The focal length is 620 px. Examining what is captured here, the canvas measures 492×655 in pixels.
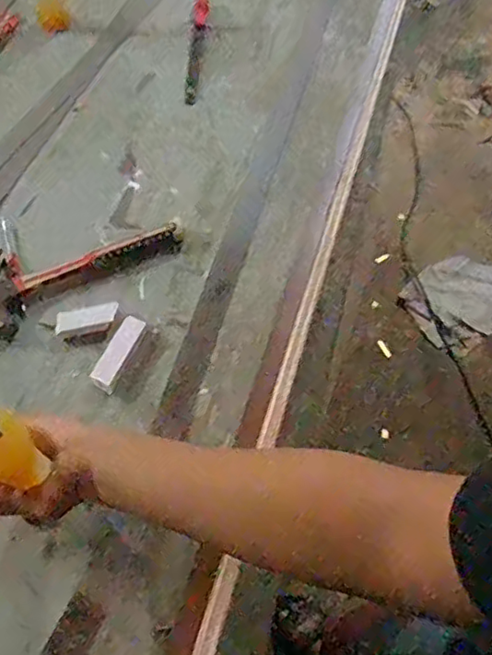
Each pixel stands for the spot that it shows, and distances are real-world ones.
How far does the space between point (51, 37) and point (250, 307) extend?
0.65m

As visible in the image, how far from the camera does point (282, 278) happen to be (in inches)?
31.60

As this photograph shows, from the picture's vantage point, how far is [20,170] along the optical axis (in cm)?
88.4

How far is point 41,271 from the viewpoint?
2.463ft

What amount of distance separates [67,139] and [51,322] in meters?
0.35

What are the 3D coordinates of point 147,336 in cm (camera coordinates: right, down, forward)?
(-11.9, 1.1, 73.6)

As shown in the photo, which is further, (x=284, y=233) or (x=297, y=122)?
(x=297, y=122)

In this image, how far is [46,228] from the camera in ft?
2.71

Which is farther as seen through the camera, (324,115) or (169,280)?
(324,115)

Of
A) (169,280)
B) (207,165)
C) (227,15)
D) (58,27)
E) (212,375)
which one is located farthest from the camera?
(227,15)

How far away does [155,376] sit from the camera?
27.82 inches

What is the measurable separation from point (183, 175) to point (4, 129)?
290 millimetres

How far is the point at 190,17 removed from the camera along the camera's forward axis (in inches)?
43.62

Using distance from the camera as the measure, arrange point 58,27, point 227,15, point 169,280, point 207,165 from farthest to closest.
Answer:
point 227,15 > point 58,27 > point 207,165 > point 169,280

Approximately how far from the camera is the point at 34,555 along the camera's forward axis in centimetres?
58.3

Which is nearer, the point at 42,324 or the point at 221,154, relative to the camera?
the point at 42,324

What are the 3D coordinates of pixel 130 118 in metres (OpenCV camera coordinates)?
(-0.185, -0.333, 0.974)

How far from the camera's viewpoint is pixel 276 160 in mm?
950

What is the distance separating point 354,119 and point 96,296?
51.7cm

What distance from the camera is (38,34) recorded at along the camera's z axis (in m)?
1.06

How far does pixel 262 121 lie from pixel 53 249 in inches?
16.26

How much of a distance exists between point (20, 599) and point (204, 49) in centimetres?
90.8

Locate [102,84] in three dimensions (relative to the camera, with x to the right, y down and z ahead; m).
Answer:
(-0.238, -0.403, 1.010)
